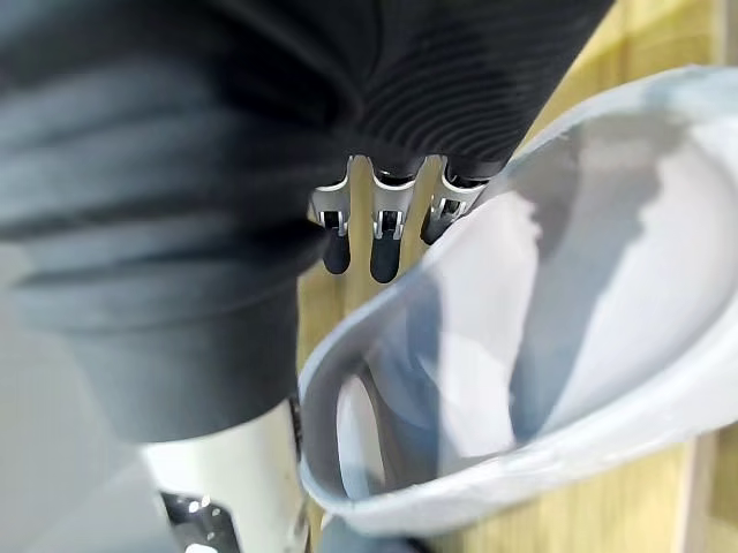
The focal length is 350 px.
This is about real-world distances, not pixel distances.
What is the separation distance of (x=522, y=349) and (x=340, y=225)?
8.3 centimetres

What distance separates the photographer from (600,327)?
0.110m

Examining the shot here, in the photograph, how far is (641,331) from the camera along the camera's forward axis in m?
0.101

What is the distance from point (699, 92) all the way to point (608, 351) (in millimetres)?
77

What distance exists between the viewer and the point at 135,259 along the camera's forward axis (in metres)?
0.044

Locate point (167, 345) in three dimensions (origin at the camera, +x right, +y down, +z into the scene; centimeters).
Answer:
(-2.7, 0.8, 4.9)

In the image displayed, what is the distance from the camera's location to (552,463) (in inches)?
4.16

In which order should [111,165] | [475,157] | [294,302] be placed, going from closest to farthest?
1. [111,165]
2. [294,302]
3. [475,157]

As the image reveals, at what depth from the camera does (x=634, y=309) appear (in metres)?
0.103

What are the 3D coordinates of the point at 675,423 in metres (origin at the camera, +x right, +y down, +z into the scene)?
(0.082, 0.035, 0.089)

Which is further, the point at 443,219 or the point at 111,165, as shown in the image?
the point at 443,219

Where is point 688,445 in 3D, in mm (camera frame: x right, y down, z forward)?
(90, 42, 93)

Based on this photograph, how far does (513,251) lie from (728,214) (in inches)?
2.25

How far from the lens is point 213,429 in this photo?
0.054 meters

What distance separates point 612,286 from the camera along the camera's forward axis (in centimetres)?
10.8

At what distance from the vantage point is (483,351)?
140 millimetres

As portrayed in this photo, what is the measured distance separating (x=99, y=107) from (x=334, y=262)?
0.119 m

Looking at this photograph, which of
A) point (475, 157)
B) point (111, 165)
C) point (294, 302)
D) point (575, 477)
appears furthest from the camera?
point (575, 477)

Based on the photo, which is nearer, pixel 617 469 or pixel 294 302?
pixel 294 302

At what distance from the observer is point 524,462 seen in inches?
4.30

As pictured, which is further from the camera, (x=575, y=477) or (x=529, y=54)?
(x=575, y=477)

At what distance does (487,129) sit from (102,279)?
0.248 ft

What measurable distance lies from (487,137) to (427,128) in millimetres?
16
